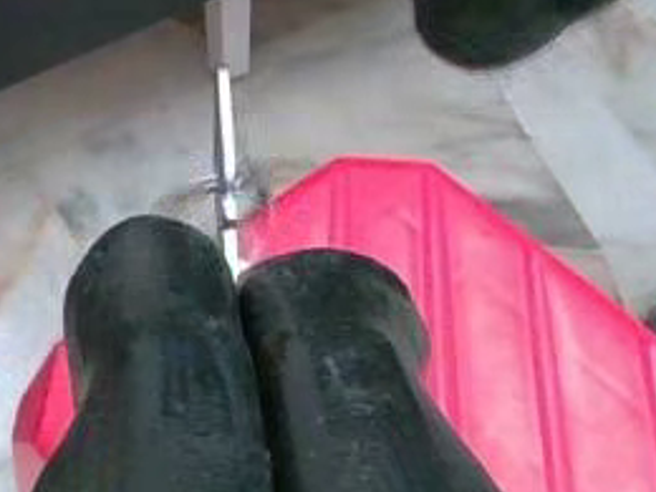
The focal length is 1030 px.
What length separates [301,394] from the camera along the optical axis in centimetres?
7.2

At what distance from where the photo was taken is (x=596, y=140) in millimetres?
1202

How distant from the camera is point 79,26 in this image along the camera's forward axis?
0.895 meters

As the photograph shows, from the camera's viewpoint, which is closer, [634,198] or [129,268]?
[129,268]

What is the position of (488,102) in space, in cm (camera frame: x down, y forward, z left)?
(-16.7, 122.1, -18.0)

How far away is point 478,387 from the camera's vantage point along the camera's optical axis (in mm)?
491

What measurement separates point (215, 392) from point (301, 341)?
0.012 m

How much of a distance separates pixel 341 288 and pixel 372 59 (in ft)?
3.898

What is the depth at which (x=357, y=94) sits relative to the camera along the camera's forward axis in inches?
47.86

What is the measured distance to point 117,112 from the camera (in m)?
1.171

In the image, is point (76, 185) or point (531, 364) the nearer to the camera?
point (531, 364)

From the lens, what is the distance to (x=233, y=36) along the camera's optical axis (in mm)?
1149

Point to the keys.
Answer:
(225,172)

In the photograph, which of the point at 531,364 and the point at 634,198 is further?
the point at 634,198

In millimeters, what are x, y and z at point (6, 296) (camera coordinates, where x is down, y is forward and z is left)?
(51, 1009, 326)

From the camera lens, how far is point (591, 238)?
1.113 meters
